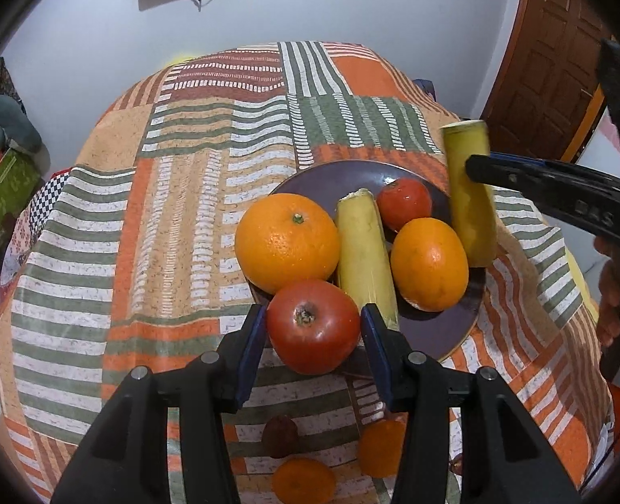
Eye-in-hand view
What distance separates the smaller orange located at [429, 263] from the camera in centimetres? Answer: 13.4 cm
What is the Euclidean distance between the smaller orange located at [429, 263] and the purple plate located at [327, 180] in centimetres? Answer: 12.3 cm
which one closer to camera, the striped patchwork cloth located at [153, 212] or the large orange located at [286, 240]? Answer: The large orange
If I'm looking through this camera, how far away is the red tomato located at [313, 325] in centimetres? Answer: 10.4 cm
